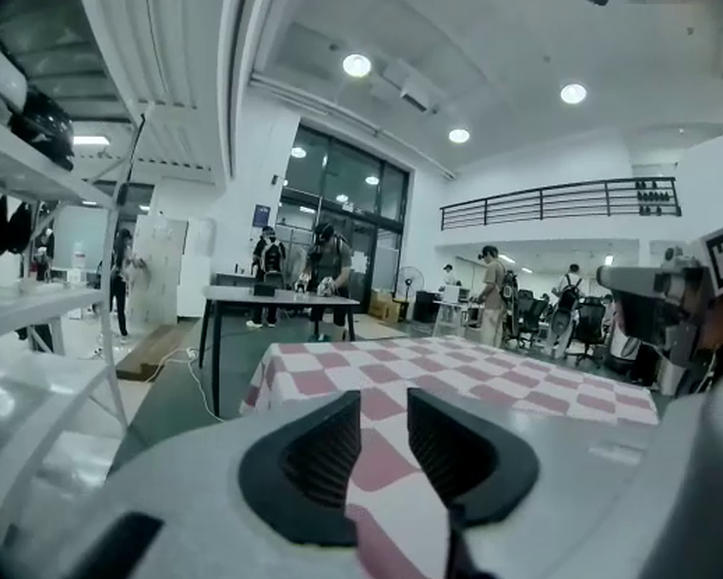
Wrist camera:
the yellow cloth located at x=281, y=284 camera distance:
No yellow cloth in this image
